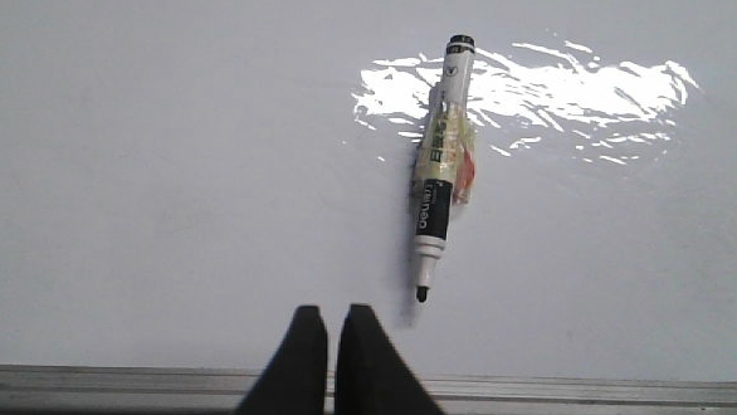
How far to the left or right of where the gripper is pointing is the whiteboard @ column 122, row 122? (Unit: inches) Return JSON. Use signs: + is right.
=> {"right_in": -4.2}
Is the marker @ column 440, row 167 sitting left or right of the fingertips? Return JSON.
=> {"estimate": "right"}
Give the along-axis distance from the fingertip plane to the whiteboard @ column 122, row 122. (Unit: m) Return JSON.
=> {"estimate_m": 0.217}
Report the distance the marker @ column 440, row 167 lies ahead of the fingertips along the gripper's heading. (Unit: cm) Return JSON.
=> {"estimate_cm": 18.2}
